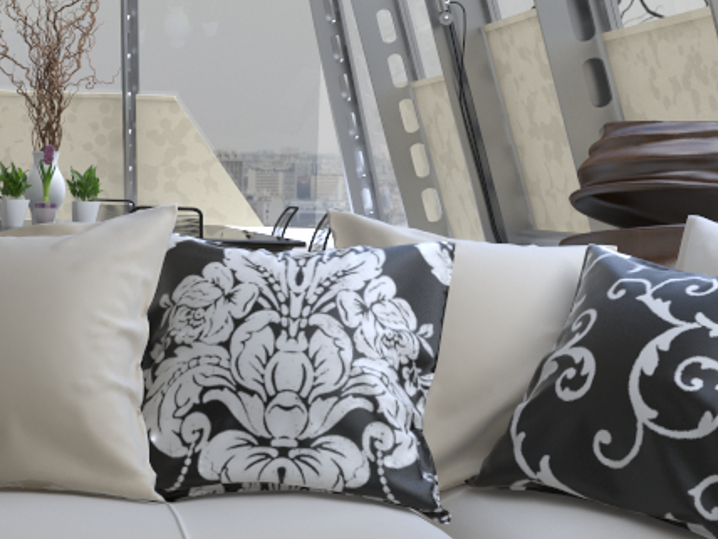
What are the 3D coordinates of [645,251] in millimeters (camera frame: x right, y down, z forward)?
(769, -54, 4144)

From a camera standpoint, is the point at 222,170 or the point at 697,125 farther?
the point at 222,170

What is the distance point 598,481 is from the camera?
2481mm

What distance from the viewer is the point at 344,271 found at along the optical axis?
265 cm

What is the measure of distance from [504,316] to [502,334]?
38 millimetres

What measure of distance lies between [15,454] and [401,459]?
63cm

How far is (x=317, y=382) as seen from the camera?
2.50m

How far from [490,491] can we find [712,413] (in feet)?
1.50

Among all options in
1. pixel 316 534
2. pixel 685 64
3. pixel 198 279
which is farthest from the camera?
pixel 685 64

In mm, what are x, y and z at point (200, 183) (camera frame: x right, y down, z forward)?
(-1232, -664, 11509)

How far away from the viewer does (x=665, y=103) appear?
20.2ft

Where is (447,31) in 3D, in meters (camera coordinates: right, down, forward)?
(0.47, -1.28, 8.03)

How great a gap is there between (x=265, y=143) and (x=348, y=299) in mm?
8944

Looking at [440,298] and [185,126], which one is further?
[185,126]

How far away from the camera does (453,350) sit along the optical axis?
2.74 meters

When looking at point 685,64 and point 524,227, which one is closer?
point 685,64

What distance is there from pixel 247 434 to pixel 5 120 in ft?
30.7

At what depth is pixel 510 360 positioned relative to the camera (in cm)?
275

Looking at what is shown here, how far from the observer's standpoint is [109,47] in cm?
1123

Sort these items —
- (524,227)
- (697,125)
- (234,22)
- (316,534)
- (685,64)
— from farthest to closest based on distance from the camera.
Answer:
(234,22) → (524,227) → (685,64) → (697,125) → (316,534)

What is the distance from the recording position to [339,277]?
104 inches

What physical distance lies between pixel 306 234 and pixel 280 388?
28.9 ft

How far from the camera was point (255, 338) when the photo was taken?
254cm
